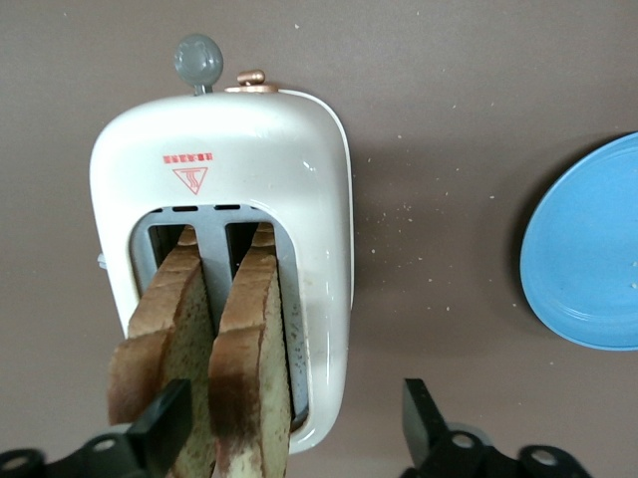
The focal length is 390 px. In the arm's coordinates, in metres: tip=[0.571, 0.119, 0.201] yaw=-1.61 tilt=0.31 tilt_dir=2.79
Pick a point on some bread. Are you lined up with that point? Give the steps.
Bread: pixel (249, 392)
Going straight down, the gripper lands at: (311, 326)
Gap right in the image ≈ -0.015 m
Gap up in the image ≈ 0.012 m, after correcting for the viewing angle (in raw pixels, the point is below the landing spot)
Image right, in the arm's axes = (cos(yaw), sin(yaw)) = (cos(-1.61), sin(-1.61)) = (-0.039, -0.999)
Image up, in the arm's axes = (-sin(yaw), cos(yaw)) = (0.999, -0.039)
Move = gap right × image right + gap up × image up = -0.015 × (-0.039, -0.999) + 0.012 × (0.999, -0.039) = (0.013, 0.015) m
Goal = tip + move = (0.571, 0.119) + (0.013, 0.015) = (0.584, 0.134) m
Length of the move = √(0.013² + 0.015²) = 0.01985 m
Lined up (within 0.02 m)? 0.01985 < 0.02, so yes
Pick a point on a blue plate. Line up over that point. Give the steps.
Blue plate: pixel (579, 254)
Going straight down, the gripper lands at: (311, 326)
Gap right in the image ≈ 0.222 m
Gap up in the image ≈ -0.023 m, after correcting for the viewing angle (in raw pixels, the point is above the landing spot)
Image right, in the arm's axes = (cos(yaw), sin(yaw)) = (cos(-1.61), sin(-1.61)) = (-0.039, -0.999)
Image up, in the arm's axes = (-sin(yaw), cos(yaw)) = (0.999, -0.039)
Move = gap right × image right + gap up × image up = 0.222 × (-0.039, -0.999) + (-0.023) × (0.999, -0.039) = (-0.032, -0.221) m
Goal = tip + move = (0.571, 0.119) + (-0.032, -0.221) = (0.539, -0.102) m
Length of the move = √((-0.032)² + (-0.221)²) = 0.223 m
Lined up before moving (within 0.02 m)? 0.223 ≥ 0.02, so no
